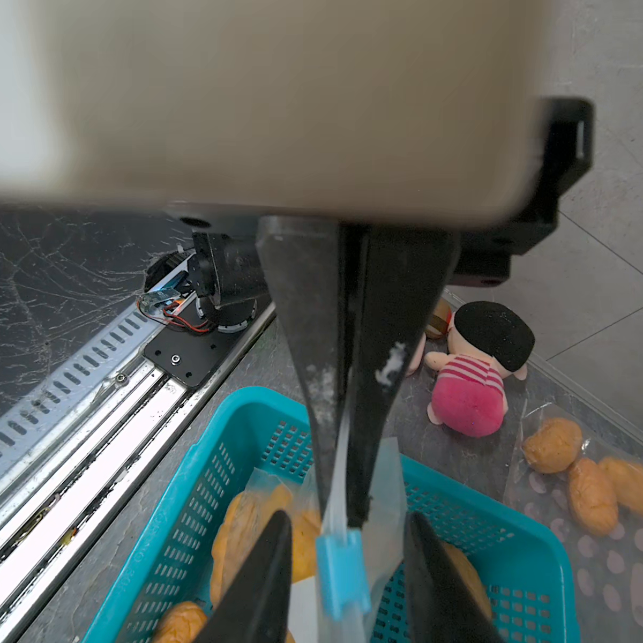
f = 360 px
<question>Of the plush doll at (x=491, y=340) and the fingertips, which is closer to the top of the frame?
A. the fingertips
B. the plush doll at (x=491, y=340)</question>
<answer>B</answer>
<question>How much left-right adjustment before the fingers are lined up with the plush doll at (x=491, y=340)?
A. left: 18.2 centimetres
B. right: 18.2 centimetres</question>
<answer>B</answer>
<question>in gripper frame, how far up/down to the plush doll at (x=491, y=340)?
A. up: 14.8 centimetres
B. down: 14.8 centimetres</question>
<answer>B</answer>
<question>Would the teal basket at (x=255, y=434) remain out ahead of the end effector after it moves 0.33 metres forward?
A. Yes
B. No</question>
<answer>B</answer>
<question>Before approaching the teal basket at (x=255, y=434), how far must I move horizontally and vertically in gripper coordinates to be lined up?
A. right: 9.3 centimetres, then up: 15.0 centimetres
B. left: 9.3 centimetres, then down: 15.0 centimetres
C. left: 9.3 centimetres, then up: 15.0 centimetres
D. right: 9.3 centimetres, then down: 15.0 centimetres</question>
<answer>B</answer>
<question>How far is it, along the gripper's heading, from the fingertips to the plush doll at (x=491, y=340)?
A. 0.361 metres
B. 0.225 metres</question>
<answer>A</answer>
